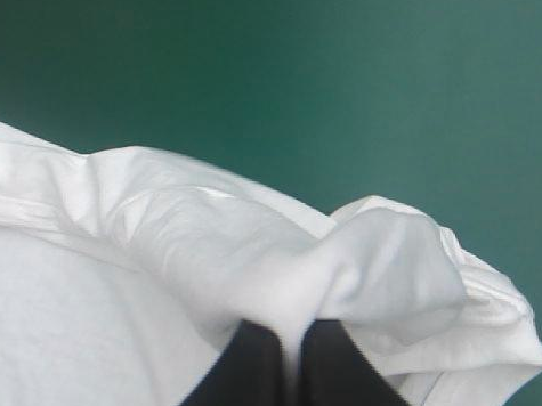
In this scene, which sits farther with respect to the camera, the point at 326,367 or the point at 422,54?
the point at 422,54

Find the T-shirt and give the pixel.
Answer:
(258, 246)

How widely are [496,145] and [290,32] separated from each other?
12.3cm

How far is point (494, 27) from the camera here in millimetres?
275

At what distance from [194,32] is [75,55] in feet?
0.252

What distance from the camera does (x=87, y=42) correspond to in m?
0.339

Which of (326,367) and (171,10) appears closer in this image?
(326,367)

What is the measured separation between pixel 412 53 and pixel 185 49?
4.99 inches

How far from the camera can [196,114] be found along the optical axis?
12.37 inches

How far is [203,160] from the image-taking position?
30.7 centimetres

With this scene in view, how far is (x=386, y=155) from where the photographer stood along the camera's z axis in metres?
0.282

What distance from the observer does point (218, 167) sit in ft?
0.997

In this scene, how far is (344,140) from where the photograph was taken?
0.289 meters

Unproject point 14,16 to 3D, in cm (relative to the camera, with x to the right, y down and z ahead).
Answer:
(-16.2, -11.8, 35.8)

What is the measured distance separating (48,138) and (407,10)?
0.714 ft

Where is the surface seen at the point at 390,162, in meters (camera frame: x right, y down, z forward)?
(0.060, -0.020, 0.281)

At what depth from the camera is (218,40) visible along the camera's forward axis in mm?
316

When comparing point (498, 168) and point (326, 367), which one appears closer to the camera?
point (326, 367)
